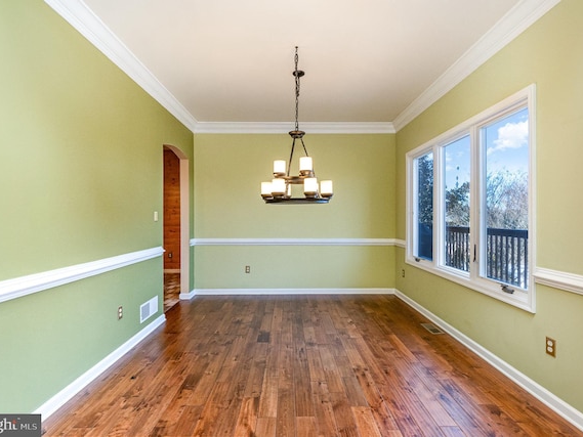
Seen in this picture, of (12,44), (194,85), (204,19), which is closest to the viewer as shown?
(12,44)

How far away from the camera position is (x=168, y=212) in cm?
726

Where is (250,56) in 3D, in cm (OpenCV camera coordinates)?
(-38, -150, 293)

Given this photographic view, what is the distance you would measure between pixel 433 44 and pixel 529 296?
7.14 feet

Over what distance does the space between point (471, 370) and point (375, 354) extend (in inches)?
30.4

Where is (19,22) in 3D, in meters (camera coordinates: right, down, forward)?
(-1.55, -1.12, 1.83)

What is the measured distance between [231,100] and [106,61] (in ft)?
5.28

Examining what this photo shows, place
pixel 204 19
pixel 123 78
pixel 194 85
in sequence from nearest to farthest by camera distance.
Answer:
pixel 204 19, pixel 123 78, pixel 194 85

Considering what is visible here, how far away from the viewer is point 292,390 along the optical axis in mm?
2282

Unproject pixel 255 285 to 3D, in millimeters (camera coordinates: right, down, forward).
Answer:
(-580, 1087, 5151)

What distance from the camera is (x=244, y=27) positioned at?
2.48m

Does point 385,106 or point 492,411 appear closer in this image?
point 492,411

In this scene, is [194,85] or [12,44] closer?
[12,44]

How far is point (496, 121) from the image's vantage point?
2628mm

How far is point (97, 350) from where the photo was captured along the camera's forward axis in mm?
2559

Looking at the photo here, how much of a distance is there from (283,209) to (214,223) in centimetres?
114

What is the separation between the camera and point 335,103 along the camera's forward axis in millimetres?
4136

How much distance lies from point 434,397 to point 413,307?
2255 millimetres

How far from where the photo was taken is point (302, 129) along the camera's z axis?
16.6 ft

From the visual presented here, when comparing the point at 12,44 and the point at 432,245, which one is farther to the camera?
the point at 432,245

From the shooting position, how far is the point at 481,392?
2211mm

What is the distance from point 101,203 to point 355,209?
11.8ft

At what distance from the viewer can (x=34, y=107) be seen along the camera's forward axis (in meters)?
1.92
